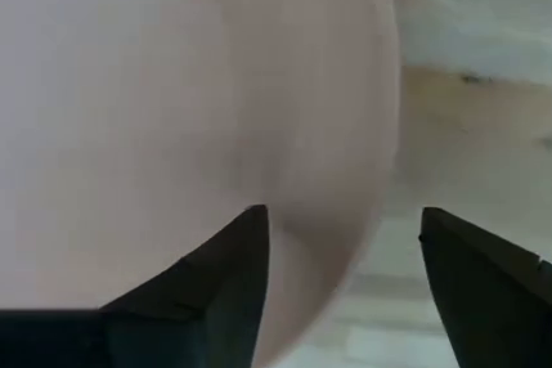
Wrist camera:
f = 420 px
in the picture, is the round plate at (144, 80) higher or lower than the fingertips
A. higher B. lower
A.
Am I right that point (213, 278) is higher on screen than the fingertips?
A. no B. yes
A.
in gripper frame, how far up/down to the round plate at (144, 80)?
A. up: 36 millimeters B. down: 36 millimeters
A.
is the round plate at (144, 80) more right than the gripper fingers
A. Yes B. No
B.
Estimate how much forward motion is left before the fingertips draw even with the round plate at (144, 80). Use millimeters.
16 millimeters
